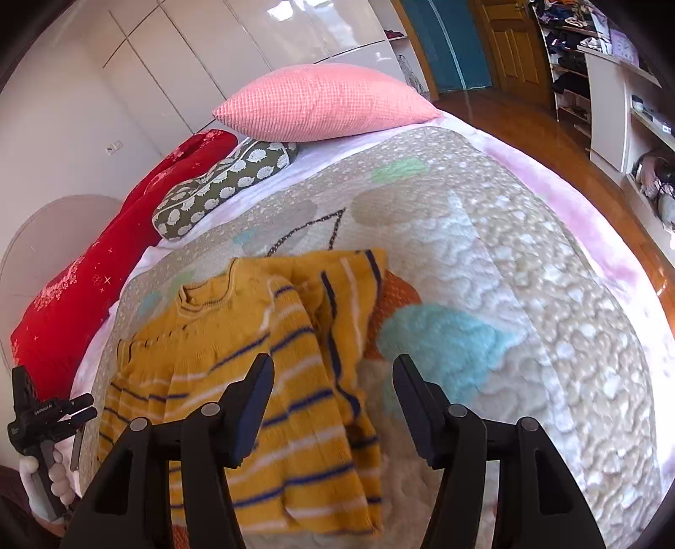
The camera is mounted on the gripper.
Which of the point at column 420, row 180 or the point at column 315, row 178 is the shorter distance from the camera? The point at column 420, row 180.
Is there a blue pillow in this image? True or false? False.
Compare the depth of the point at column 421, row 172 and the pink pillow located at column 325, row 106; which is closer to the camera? The point at column 421, row 172.
